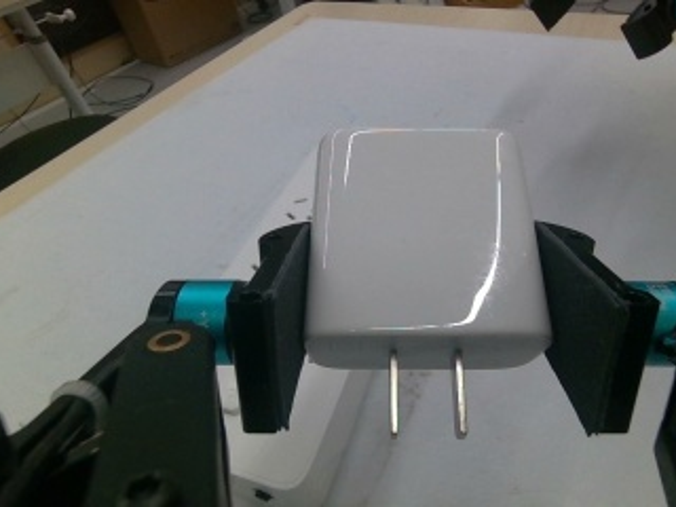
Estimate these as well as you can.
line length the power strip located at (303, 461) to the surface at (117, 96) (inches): 97
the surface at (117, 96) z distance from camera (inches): 89
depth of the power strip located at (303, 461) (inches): 7
